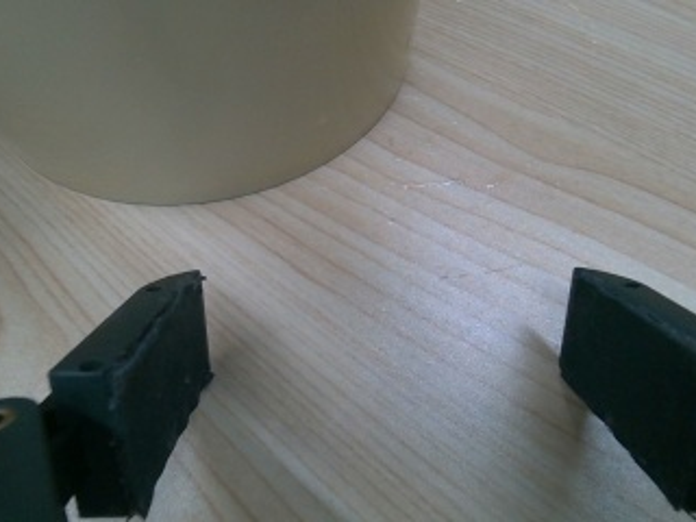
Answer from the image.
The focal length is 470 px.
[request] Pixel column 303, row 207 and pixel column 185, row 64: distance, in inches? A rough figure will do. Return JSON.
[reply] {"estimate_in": 2}
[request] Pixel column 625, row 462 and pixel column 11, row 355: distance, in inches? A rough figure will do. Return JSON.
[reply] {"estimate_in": 5}
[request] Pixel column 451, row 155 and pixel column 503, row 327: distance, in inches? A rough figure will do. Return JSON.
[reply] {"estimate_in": 2}
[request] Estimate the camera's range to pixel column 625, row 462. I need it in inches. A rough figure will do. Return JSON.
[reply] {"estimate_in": 4}
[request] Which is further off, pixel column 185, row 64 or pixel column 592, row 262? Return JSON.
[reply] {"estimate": "pixel column 592, row 262"}
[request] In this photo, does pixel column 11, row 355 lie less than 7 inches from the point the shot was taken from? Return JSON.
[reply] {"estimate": true}
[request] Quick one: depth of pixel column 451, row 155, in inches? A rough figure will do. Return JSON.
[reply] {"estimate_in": 5}
